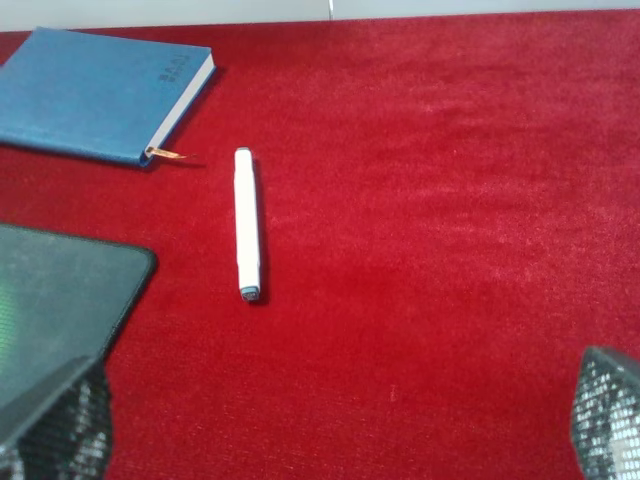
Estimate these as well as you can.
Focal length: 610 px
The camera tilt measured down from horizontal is 50 deg.
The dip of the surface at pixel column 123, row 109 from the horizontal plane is 1 deg.
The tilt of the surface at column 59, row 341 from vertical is 89 deg.
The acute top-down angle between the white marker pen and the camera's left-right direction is 84 deg.
